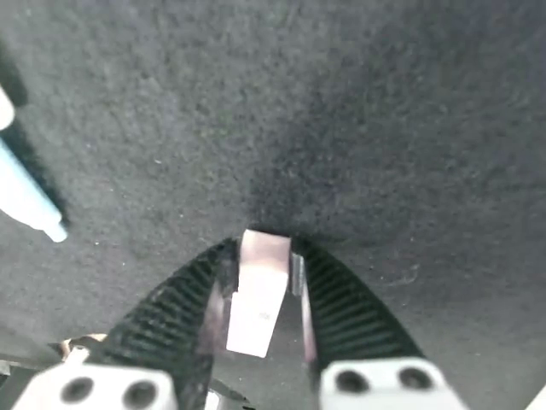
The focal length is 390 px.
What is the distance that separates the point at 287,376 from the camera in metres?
0.199

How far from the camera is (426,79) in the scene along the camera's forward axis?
79 mm

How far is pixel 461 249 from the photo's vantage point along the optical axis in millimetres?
109

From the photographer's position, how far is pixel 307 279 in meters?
0.107

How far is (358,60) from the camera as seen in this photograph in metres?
0.080

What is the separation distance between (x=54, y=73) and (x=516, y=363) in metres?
0.178

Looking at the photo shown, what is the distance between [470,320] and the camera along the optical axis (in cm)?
13.1

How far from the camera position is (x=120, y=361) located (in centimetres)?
8.3

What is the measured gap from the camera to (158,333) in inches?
3.56

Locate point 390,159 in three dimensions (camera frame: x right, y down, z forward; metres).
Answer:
(0.030, -0.010, 0.095)

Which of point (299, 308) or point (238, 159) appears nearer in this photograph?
point (238, 159)

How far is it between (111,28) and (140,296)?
0.126 metres

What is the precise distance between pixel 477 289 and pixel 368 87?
0.248 ft

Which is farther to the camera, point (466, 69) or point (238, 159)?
point (238, 159)

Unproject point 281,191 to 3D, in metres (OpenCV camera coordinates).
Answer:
(0.004, -0.003, 0.111)

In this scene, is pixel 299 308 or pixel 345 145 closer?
pixel 345 145

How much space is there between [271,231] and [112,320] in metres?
0.130
